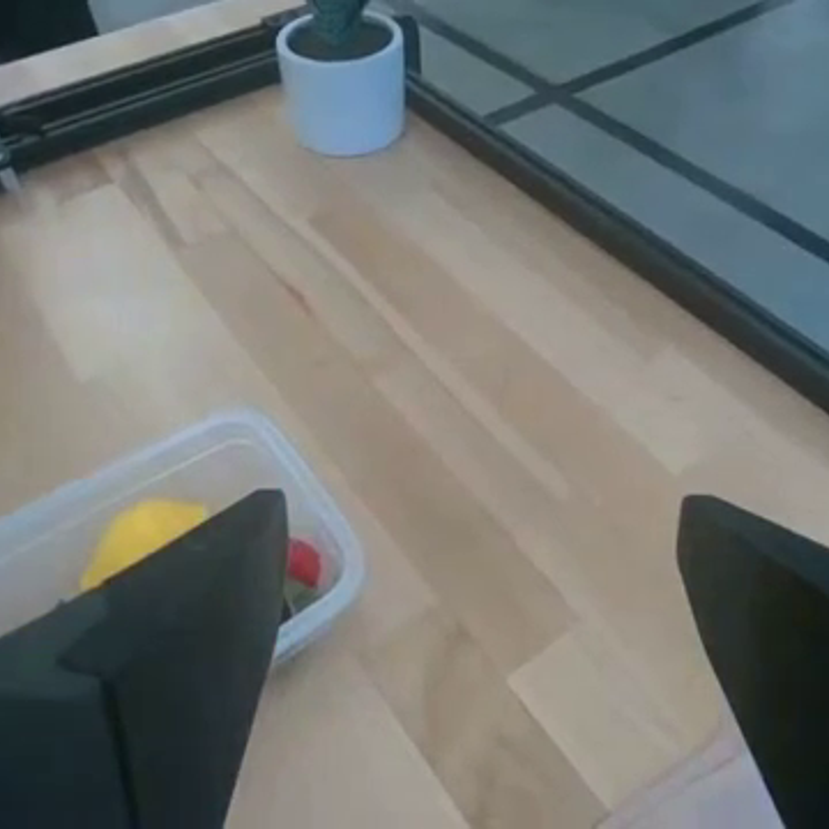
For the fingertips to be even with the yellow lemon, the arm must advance 204 millimeters.
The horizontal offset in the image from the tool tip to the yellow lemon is 132 millimeters left.
